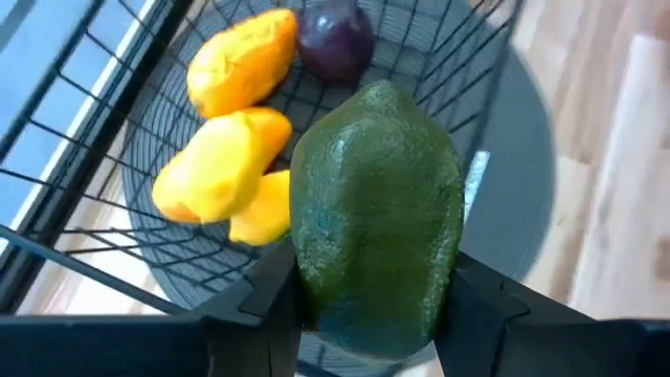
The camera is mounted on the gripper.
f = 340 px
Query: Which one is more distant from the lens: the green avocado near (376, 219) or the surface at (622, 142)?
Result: the surface at (622, 142)
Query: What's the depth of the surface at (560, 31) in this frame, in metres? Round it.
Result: 0.32 metres
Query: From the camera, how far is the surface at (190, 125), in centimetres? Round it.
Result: 30 centimetres
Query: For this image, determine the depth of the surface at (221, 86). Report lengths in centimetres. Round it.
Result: 25 centimetres
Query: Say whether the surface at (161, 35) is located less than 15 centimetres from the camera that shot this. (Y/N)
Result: N
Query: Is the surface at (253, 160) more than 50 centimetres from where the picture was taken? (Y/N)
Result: N
